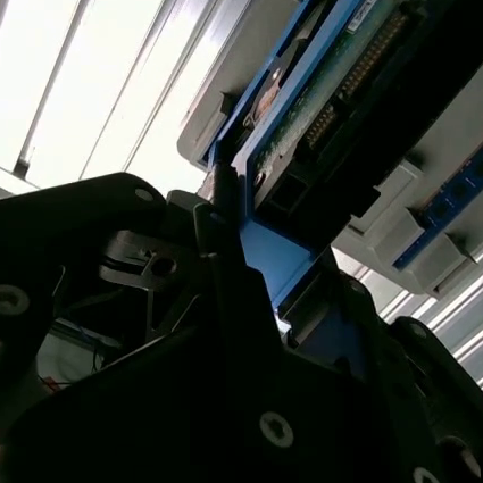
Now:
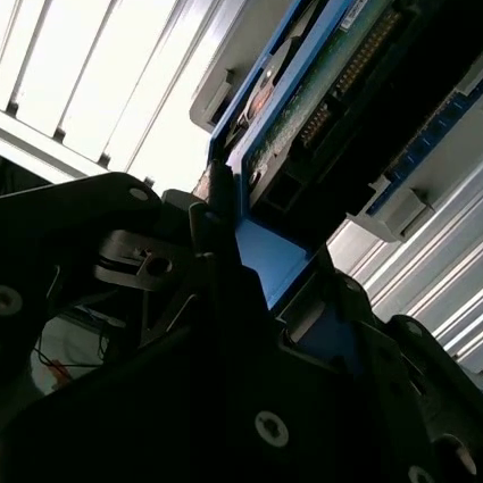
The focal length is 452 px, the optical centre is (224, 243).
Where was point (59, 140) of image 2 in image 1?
[21, 175]
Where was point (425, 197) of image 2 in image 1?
[463, 243]
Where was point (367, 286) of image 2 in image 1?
hidden
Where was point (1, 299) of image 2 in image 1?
on the gripper
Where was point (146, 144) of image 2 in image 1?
hidden
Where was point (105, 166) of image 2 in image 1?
hidden
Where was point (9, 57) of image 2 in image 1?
out of view
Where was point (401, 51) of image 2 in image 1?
moved
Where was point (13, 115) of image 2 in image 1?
out of view
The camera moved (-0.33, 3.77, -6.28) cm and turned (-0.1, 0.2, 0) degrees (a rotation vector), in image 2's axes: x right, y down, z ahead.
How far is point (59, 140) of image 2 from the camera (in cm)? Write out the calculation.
Match in image 1: (21, 175)
Lens distortion: small
With the camera's turn undone = (21, 175) rotated by (0.1, -0.2, 0) degrees = (19, 174)
Disparity in x = 19 - 59 = -40 px
Pixels from centre = 19 - 224 = -205 px
Depth = (focal length · move right - pixels from centre · move ahead) / disparity = (452 · (-0.33) - (-205) · (-6.28)) / (-40) = (-149.16 - 1287.4) / (-40) = -1436.56 / (-40) = 35.9 cm
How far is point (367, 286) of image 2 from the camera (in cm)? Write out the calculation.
Match in image 1: hidden, so can't triangulate
Depth ≈ 42.0 cm
